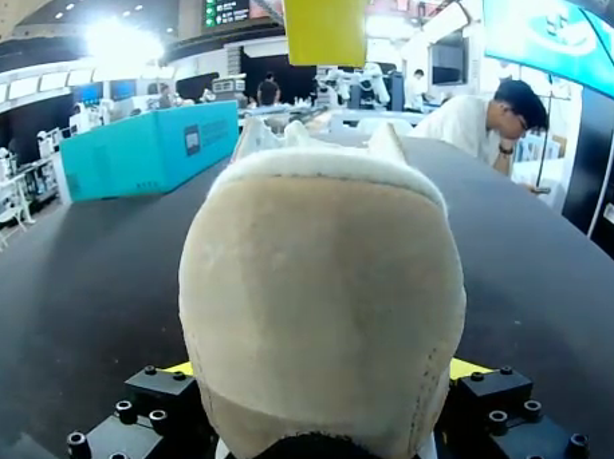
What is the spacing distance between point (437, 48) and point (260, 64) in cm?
359.5

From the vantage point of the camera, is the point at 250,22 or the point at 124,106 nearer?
the point at 124,106

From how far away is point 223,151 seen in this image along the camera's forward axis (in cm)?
64.2

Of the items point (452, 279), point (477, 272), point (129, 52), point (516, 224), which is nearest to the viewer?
point (452, 279)

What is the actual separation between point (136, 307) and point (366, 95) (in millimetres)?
3674

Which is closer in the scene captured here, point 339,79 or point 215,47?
point 339,79

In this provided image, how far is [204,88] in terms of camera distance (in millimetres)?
5086

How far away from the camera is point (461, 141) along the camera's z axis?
0.983 meters

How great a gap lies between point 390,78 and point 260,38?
3751 mm

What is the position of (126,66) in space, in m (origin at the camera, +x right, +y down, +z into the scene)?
(-3.906, -3.529, 4.401)

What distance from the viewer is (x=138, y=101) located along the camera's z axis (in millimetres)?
4832

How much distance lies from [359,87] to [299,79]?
2478 millimetres

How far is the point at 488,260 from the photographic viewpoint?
22.3cm

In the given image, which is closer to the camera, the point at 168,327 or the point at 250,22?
the point at 168,327

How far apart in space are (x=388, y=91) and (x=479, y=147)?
272.9 cm

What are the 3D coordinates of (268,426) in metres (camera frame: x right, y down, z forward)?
(-0.009, 0.041, 0.049)

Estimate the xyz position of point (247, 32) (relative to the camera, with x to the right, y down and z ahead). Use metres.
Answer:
(-1.407, -4.389, 5.113)

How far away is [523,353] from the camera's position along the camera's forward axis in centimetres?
12.5

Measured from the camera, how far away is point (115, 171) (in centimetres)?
42.2

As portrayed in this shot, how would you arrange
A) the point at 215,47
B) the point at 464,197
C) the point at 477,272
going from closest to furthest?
the point at 477,272 → the point at 464,197 → the point at 215,47

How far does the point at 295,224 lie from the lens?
4.7 cm

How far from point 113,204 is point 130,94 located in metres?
6.198

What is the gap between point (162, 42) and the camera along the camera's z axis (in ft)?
16.425
